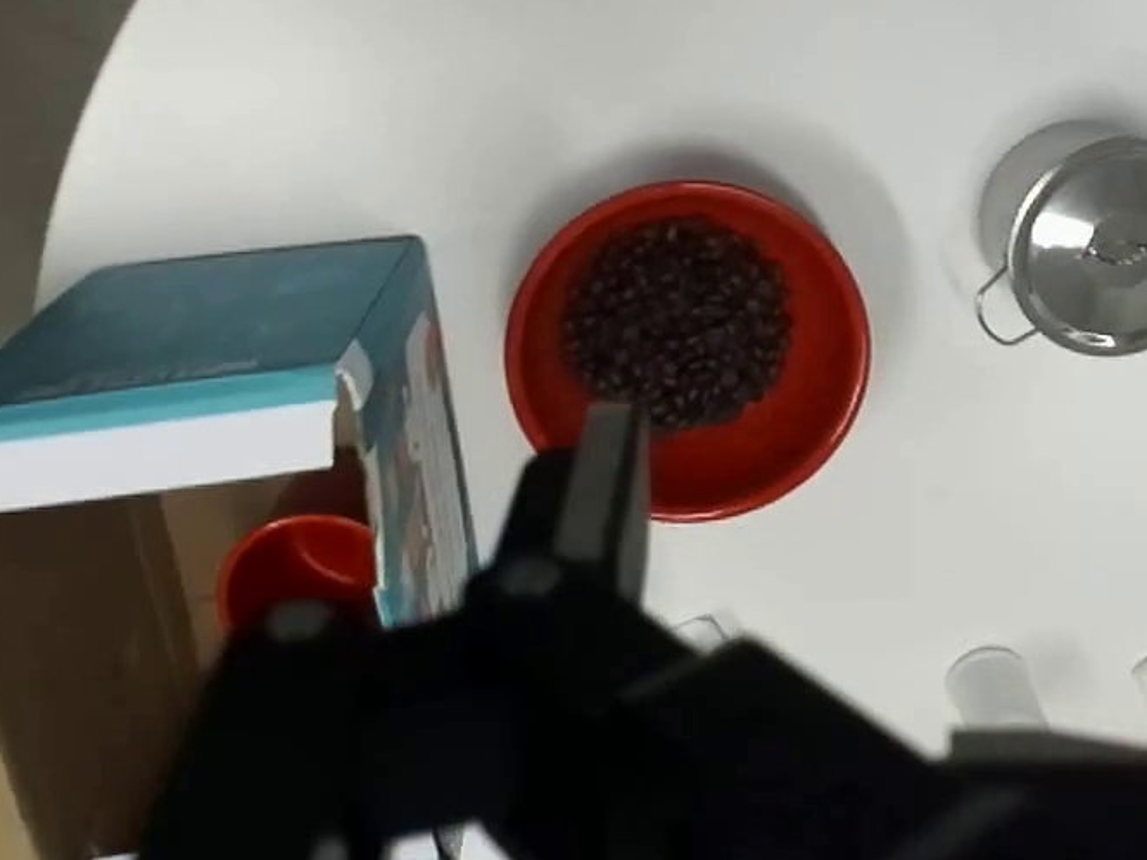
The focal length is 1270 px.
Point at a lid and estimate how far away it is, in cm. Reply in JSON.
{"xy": [1120, 240], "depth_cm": 55.2}
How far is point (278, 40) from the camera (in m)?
0.568
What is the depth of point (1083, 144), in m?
0.574
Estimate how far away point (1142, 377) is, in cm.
65.3
